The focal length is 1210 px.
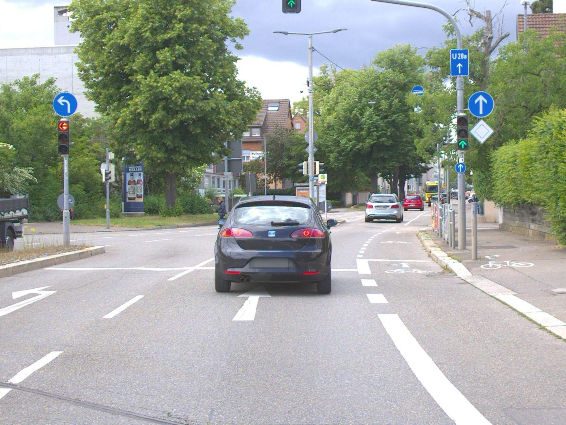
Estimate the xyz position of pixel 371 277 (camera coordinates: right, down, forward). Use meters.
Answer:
(1.60, 1.15, 21.80)

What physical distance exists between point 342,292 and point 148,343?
640 centimetres

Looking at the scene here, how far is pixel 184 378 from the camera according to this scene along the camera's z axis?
1008cm

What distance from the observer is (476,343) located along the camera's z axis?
12.3 metres

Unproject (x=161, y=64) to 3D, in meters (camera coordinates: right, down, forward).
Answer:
(-6.61, -7.96, 65.69)

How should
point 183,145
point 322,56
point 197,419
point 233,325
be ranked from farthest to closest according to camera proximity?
1. point 183,145
2. point 322,56
3. point 233,325
4. point 197,419

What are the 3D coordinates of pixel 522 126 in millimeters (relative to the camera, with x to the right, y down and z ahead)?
(9062, -3208, 45806)

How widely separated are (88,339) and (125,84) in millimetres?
56772

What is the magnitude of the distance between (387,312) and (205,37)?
2066 inches

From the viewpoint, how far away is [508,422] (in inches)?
323

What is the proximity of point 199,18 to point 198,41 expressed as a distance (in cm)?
131

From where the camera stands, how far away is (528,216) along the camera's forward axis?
38.6m

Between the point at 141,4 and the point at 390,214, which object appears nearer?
the point at 390,214

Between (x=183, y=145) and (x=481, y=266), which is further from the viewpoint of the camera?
(x=183, y=145)

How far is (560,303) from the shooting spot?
16.0 metres

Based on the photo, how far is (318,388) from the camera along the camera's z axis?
955 cm

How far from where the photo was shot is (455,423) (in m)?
8.13

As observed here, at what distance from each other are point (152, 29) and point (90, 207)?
35.0 ft

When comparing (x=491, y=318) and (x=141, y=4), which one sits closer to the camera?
(x=491, y=318)

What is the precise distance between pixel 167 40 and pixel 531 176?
35.6 metres

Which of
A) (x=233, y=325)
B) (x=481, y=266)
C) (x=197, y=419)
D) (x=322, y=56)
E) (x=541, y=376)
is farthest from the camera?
(x=322, y=56)

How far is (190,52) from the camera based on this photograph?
215 ft

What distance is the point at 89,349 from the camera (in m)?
11.8
